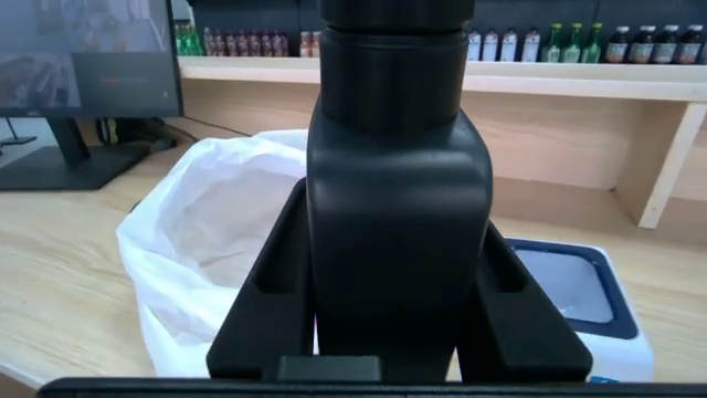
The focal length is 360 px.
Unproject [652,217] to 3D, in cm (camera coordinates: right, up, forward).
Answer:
(36.5, -2.3, 43.8)

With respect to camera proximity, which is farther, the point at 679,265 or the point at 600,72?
the point at 600,72

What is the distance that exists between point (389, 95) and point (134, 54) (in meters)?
0.642

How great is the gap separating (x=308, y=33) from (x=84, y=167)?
1.526 m

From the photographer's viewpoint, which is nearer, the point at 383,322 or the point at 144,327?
the point at 383,322

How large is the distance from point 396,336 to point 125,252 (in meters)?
0.295

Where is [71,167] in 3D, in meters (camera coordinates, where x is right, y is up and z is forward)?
(-0.497, 0.055, 0.643)

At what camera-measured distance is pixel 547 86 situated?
42.1cm

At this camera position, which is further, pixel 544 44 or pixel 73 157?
pixel 544 44

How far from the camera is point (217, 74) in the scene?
572 mm

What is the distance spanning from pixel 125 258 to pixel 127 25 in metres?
0.432

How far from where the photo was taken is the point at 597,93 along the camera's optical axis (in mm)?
407

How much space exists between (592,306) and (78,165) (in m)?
0.782

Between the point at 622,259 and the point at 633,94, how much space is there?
18.1cm

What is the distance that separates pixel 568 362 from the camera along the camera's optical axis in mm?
65

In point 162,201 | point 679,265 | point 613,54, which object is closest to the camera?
point 162,201

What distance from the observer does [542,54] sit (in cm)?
166.3

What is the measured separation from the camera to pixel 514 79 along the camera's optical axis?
0.431 metres

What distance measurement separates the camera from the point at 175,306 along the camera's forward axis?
0.950ft

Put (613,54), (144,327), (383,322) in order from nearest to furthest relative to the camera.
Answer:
(383,322) < (144,327) < (613,54)

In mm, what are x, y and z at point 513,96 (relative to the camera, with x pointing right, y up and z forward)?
(236, 149, 529)

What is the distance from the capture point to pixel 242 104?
2.245 ft

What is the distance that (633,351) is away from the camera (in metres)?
0.225
